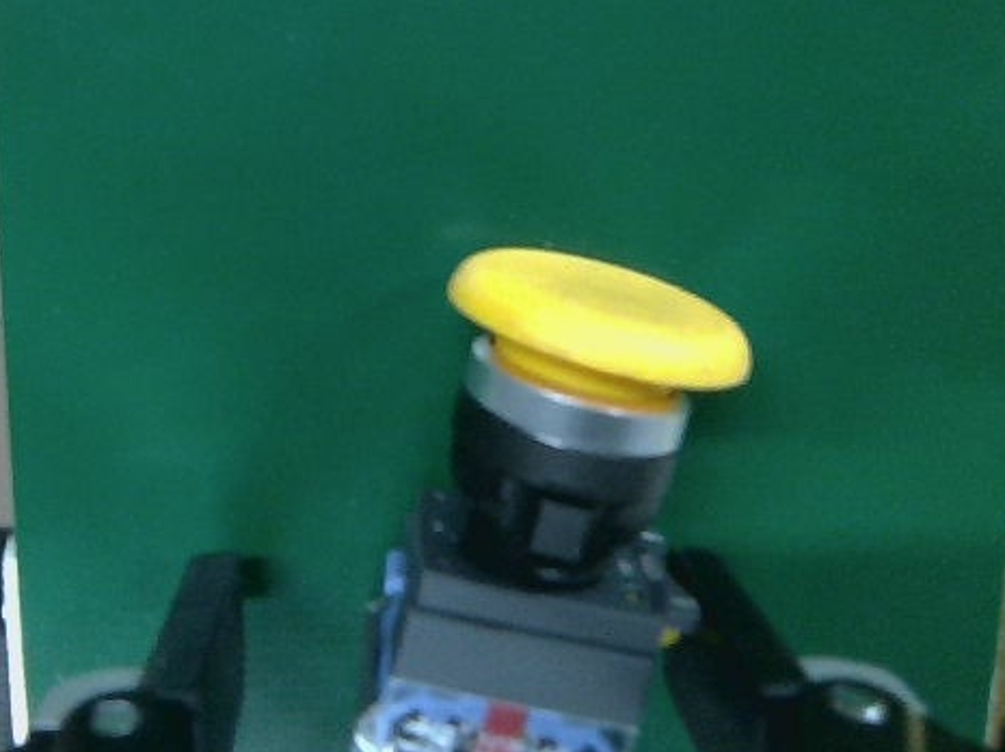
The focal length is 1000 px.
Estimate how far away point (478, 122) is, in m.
0.14
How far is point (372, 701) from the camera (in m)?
0.12
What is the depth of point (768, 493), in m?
0.15
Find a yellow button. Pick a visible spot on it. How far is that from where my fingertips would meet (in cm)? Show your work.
Where the fingertips would meet: at (452, 606), depth ≈ 16.0 cm
Yellow button: at (591, 329), depth ≈ 11.8 cm
Forward = object depth - fingertip depth = 11.8 - 16.0 = -4.2 cm
Right of the fingertips ≈ 1.4 cm
Down from the fingertips ≈ -4.8 cm
Straight-line distance = sqrt(forward^2 + right^2 + down^2) = sqrt((-4.2)^2 + 1.4^2 + (-4.8)^2) = 6.5 cm
